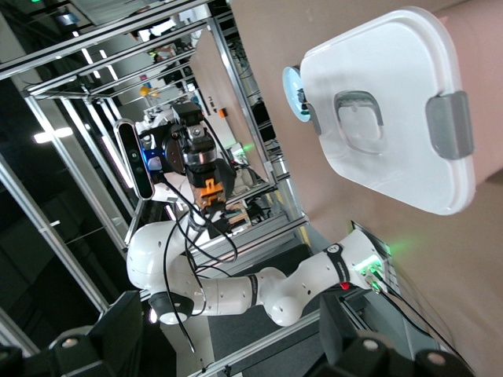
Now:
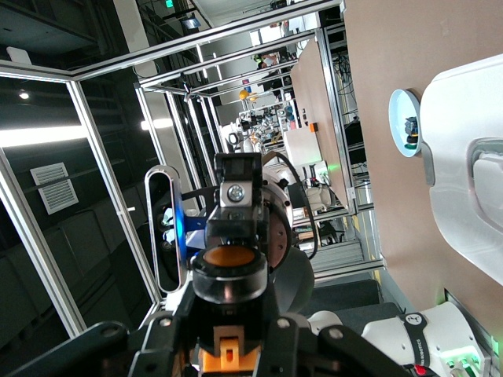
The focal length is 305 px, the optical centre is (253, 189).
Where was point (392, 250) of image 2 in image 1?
[310, 205]
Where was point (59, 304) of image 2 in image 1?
out of view
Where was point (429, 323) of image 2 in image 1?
[344, 248]
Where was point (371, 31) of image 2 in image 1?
[256, 19]
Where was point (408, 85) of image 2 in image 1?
[293, 62]
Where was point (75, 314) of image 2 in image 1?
[21, 339]
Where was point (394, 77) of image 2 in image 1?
[282, 57]
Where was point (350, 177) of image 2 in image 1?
[265, 153]
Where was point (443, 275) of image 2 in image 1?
[348, 211]
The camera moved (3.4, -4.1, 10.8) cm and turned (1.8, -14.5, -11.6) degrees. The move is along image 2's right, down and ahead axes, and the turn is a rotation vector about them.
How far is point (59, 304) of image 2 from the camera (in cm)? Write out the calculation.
Match in image 1: out of view, so can't triangulate
Depth ≈ 99.7 cm
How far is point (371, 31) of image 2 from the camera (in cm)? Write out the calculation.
Match in image 1: (256, 19)
Lens distortion: small
Without the rotation = (256, 19) rotated by (-1.8, 14.5, 11.6) degrees = (369, 35)
Disparity in y = 35 − 31 = 4 px, too small to triangulate
Depth ≈ 93.8 cm
